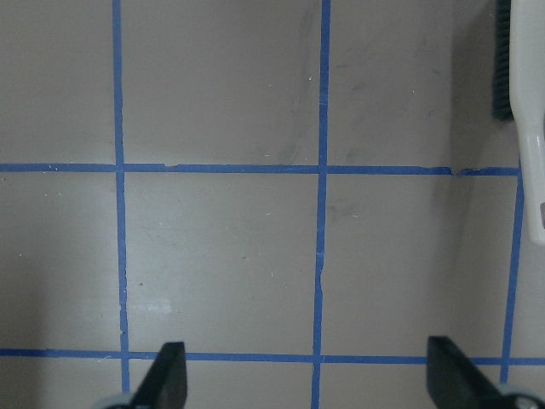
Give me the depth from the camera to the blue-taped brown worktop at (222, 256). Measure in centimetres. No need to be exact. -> 49 centimetres.
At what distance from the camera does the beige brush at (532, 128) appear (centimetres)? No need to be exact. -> 41 centimetres.
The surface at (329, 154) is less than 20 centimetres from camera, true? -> No.
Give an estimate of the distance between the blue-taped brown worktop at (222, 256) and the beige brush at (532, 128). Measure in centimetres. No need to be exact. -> 37 centimetres.
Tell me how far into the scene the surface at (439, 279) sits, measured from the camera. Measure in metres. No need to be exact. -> 0.49 metres.
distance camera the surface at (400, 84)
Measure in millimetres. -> 461 millimetres.
